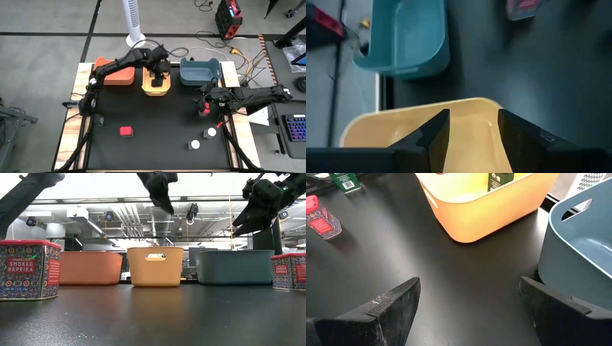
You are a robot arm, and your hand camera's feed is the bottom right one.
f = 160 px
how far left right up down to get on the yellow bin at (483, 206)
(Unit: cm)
2.9 to the right, 4.5 up

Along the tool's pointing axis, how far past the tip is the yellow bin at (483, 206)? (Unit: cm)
16.4

